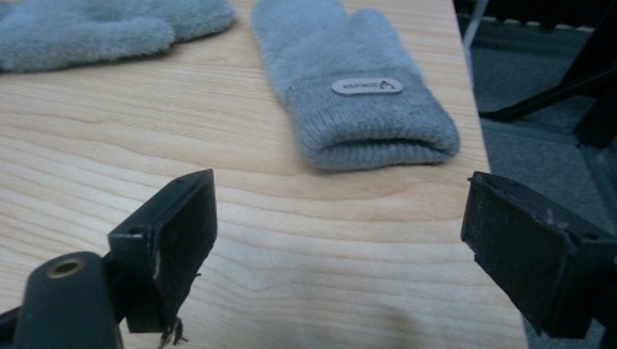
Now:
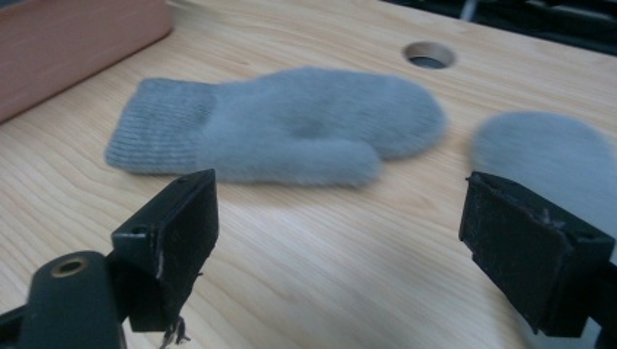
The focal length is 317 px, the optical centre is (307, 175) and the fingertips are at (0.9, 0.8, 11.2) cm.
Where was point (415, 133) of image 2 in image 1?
[202, 12]
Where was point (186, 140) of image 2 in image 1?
out of view
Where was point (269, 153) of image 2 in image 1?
[68, 29]
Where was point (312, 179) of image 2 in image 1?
[113, 47]
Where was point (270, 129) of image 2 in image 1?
[68, 14]
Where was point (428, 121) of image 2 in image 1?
[212, 5]
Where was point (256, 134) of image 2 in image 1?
[54, 18]
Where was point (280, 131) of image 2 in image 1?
[77, 16]
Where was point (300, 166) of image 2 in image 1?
[99, 37]
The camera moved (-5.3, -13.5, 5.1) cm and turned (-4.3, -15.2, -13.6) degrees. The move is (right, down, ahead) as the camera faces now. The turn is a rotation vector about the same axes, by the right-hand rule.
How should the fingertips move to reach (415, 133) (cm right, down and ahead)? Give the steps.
Same point in image 1: (202, 12)
Lens distortion: small
Without the rotation = (202, 12) rotated by (4.3, 15.2, 13.6) degrees = (330, -23)
Parallax in y = -23 - 133 = -156 px
Pixels from centre = -23 - 175 = -198 px
Depth = (focal length · move down - pixels from centre · move ahead) / parallax = (317 · (-13.5) - (-198) · 5.1) / (-156) = (-4279.5 - (-1009.8)) / (-156) = -3269.7 / (-156) = 21.0 cm
Right of the camera = (x - centre x) · depth / focal length = (415 - 307) · 21.0 / 317 = 7.2 cm
Down from the camera = (y - centre y) · depth / focal length = (133 - 175) · 21.0 / 317 = -2.8 cm
Offset = (right, down, depth) - fingertips = (7.2, -2.8, 21.0) - (0.9, 0.8, 11.2) = (6.3, -3.6, 9.8) cm
Between the fingers? no
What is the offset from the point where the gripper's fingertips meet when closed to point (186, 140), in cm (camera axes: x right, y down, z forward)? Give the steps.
Same point in image 1: out of view, so can't triangulate
Estimated depth ≈ 19.7 cm
Right of the camera = (x - centre x) · depth / focal length = (186 - 307) · 19.7 / 317 = -7.5 cm
Down from the camera = (y - centre y) · depth / focal length = (140 - 175) · 19.7 / 317 = -2.2 cm
Offset = (right, down, depth) - fingertips = (-7.5, -2.2, 19.7) - (0.9, 0.8, 11.2) = (-8.4, -3.0, 8.5) cm
Between the fingers? no
